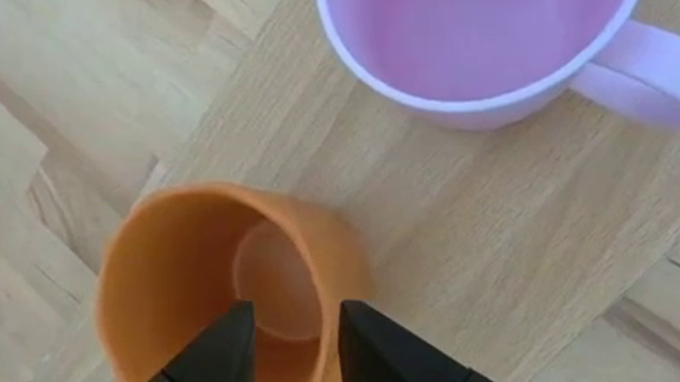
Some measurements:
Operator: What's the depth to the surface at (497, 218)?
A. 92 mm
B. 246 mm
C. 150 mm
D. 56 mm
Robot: B. 246 mm
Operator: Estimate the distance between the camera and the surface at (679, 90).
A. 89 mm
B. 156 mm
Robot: B. 156 mm
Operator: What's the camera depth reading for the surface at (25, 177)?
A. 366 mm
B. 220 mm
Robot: A. 366 mm
